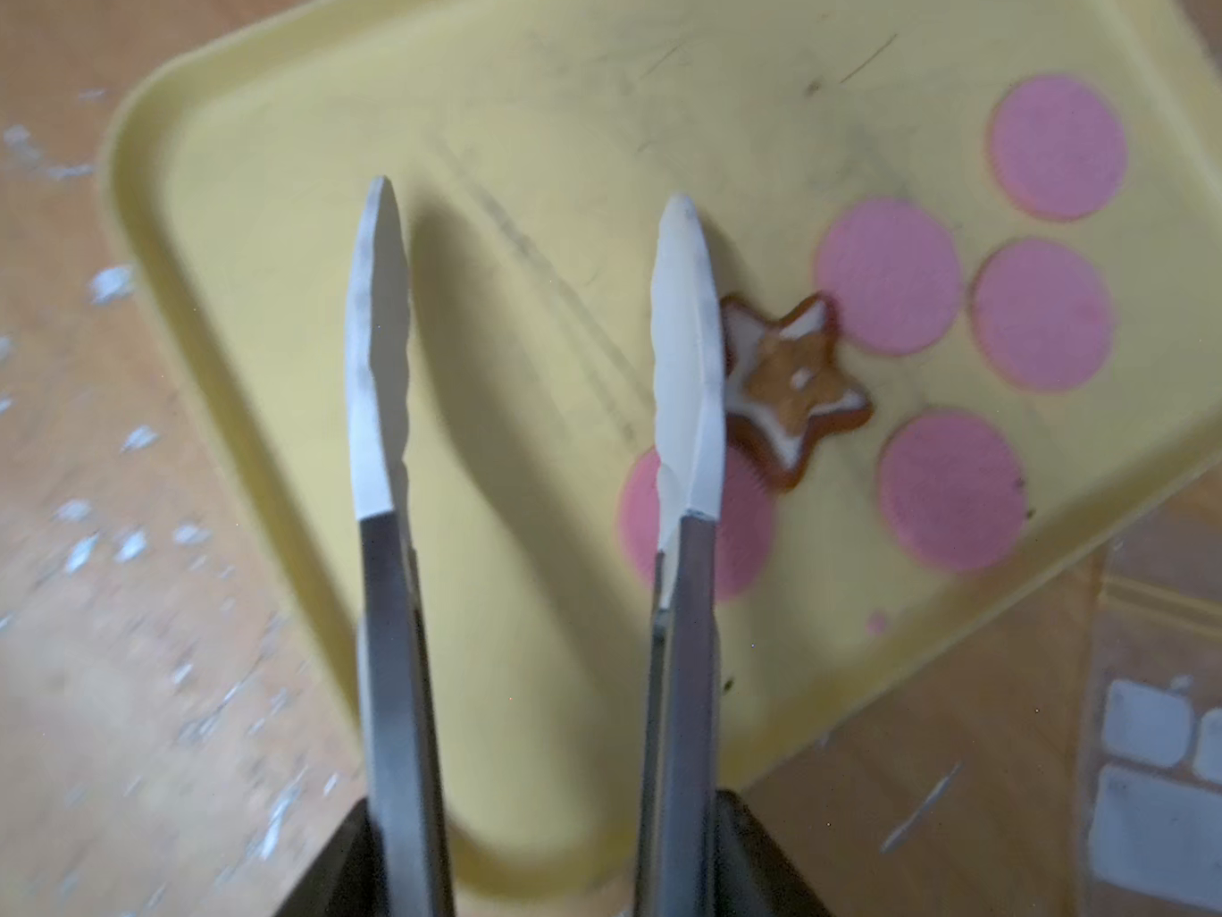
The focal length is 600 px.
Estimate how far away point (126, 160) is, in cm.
15.7
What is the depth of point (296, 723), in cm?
15.2
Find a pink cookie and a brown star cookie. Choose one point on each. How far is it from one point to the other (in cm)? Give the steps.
Pink cookie: pixel (1054, 140), depth ≈ 18.6 cm
Brown star cookie: pixel (792, 401), depth ≈ 15.4 cm
Offset across the image ≈ 12.5 cm
Depth offset = 18.6 - 15.4 = 3.2 cm
Straight-line distance = √(offset across the image² + depth offset²) = √(12.5² + 3.2²) = 12.9 cm
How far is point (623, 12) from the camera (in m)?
0.179
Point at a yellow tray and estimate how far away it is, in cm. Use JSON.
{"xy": [548, 88], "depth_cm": 17.4}
